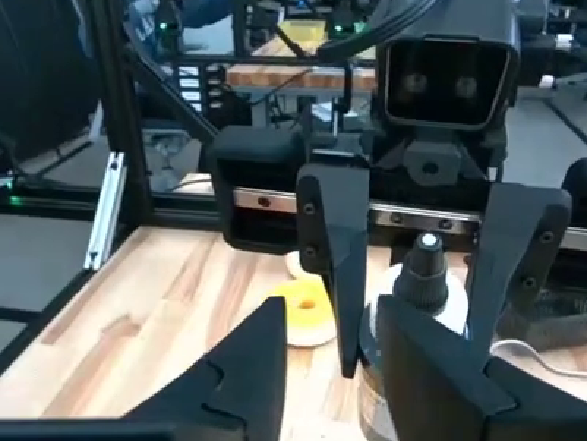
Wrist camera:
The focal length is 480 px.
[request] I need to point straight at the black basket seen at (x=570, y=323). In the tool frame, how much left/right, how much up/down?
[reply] 23.5 cm to the right; 16.3 cm down.
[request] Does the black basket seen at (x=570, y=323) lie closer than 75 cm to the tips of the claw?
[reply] Yes.
